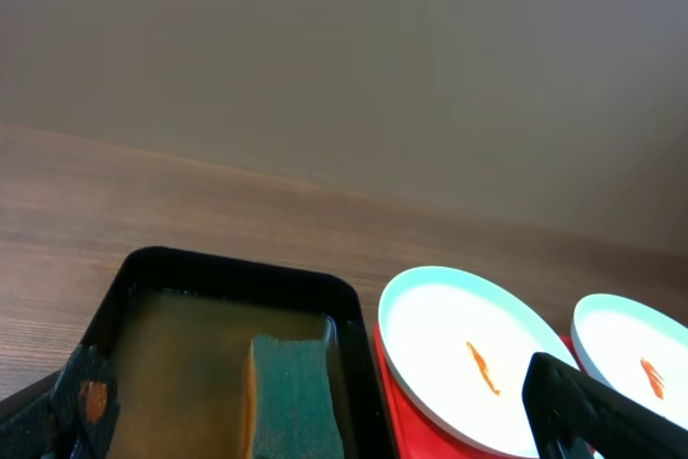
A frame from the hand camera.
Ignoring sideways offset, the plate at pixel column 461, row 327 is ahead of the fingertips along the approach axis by 23.4 cm.
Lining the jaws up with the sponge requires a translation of 1.6 cm to the left and 13.5 cm down.
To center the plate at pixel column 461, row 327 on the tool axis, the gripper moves 13.1 cm to the right and 17.6 cm down.
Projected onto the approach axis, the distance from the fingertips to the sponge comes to 9.3 cm.
